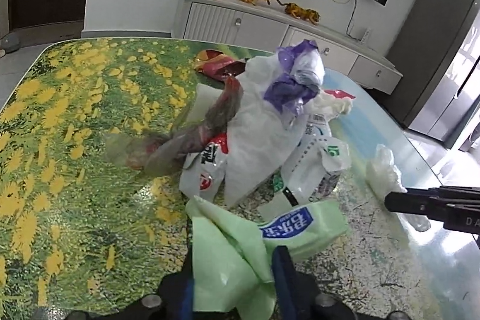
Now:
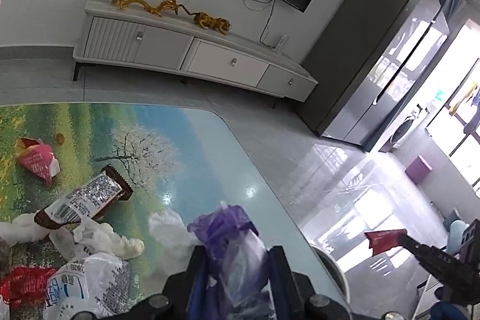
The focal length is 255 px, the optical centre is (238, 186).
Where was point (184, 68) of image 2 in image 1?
hidden
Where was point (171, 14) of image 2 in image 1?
[263, 4]
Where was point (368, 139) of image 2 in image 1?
[449, 136]
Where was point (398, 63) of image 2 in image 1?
[472, 59]
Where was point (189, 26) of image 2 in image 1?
[283, 15]
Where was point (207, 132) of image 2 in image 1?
[347, 86]
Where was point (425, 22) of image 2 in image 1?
out of view
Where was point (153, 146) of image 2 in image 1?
hidden
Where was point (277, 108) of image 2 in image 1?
hidden
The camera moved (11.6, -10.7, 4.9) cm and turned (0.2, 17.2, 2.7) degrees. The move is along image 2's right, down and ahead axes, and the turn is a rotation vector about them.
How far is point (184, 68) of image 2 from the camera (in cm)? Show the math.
Match in image 1: hidden, so can't triangulate
Depth ~ 138.1 cm
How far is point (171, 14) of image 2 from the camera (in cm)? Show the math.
Match in image 1: (263, 4)
Lens distortion: too large to triangulate
Depth ~ 122.8 cm
